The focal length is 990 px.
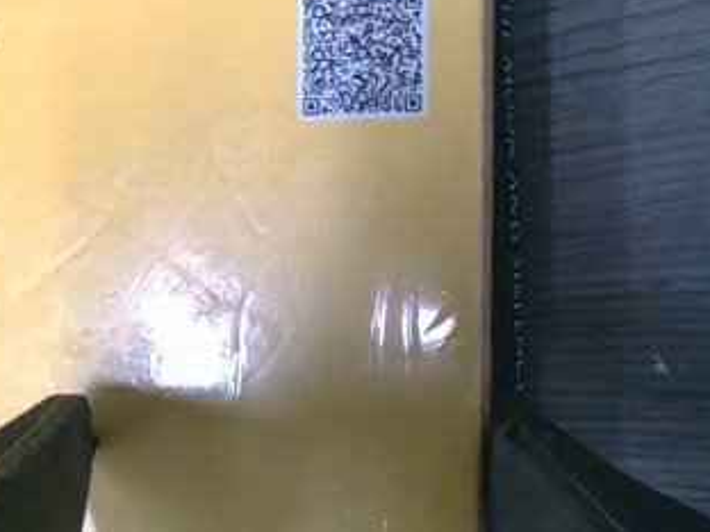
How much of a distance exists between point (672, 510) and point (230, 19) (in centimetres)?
9.0

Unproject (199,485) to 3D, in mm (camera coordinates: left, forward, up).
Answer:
(23, 145, -33)

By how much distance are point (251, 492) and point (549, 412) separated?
53mm

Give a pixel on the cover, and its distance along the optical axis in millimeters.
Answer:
(101, 198), 148 millimeters

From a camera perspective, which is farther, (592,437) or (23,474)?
(592,437)

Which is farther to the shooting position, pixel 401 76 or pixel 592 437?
pixel 592 437

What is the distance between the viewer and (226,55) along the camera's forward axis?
14.4cm

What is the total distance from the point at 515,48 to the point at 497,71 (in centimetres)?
2.6

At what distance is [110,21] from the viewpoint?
0.15 metres

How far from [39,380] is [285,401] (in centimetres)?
4.0

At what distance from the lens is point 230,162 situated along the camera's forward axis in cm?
14.4

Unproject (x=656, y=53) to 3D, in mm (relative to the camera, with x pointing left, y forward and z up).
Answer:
(-46, 155, 33)

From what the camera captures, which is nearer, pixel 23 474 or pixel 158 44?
pixel 23 474

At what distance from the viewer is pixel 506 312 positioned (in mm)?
144

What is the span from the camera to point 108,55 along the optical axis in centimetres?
14.8

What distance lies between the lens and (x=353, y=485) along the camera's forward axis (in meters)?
0.14

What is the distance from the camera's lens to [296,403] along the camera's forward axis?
141 millimetres

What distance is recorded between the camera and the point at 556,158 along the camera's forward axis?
0.16m
